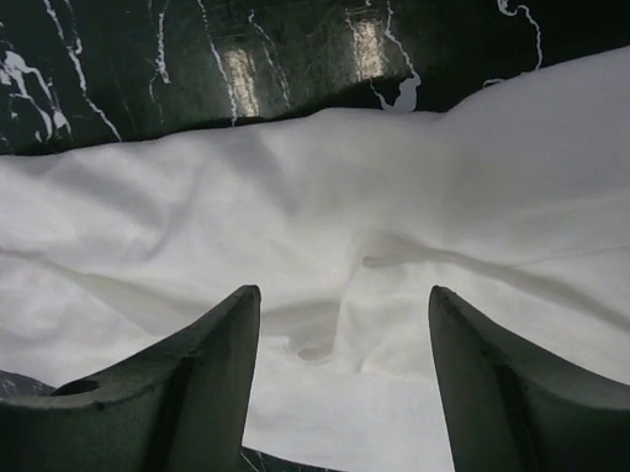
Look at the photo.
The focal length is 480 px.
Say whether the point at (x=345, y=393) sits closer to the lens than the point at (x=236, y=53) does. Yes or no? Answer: no
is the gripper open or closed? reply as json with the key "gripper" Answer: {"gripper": "open"}
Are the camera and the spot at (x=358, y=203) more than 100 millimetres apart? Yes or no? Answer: yes
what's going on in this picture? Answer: a gripper's two dark fingers are over a rumpled piece of white fabric lying on a dark, shiny surface with pale streaks.
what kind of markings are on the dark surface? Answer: thin, wavy whitish streaks
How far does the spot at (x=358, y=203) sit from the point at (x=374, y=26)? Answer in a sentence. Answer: The Euclidean distance from the point at (x=374, y=26) to the spot at (x=358, y=203) measures 57 millimetres.
